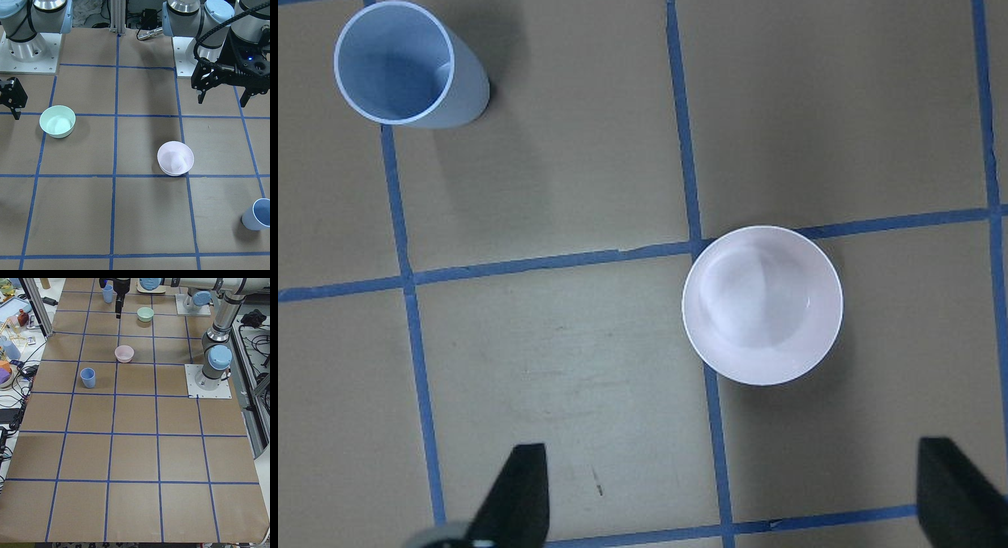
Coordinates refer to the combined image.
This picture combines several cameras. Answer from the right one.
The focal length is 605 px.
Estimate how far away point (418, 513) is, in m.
0.51
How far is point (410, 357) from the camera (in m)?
0.50
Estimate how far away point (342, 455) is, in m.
0.51
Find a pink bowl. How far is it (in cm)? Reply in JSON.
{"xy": [763, 304], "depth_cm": 49.2}
